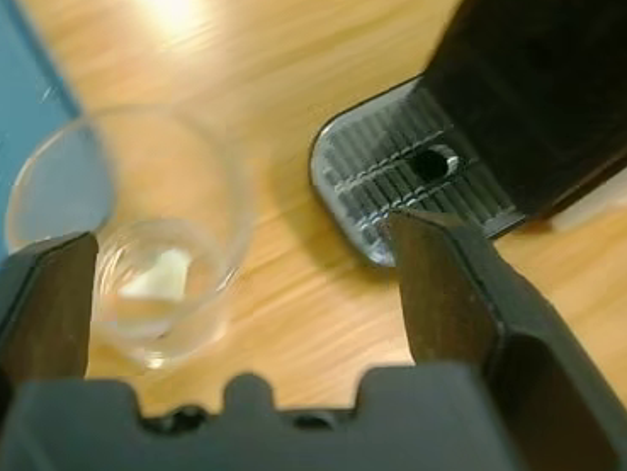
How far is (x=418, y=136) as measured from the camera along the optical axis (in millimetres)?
242

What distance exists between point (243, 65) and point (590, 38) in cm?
15.8

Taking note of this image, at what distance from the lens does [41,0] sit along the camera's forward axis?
26.5 cm

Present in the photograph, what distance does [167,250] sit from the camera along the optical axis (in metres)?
0.22

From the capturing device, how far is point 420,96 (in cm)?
25.0

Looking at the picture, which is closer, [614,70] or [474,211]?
[614,70]

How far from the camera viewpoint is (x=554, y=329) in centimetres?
8.3

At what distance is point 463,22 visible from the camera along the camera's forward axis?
8.56 inches

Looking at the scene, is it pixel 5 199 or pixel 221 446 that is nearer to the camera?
pixel 221 446

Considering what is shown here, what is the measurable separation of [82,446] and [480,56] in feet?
0.70

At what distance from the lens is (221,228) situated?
0.23 metres

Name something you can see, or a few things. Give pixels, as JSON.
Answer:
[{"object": "glass", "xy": [138, 242]}]

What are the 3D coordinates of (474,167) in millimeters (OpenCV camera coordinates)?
(70, -30, 240)

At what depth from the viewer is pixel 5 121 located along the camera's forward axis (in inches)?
9.13

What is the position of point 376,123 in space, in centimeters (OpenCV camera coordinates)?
(2.8, -5.1, 24.1)

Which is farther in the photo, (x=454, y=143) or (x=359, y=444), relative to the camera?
(x=454, y=143)

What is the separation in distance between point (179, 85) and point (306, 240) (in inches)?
4.16

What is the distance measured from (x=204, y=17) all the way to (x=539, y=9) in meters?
0.17
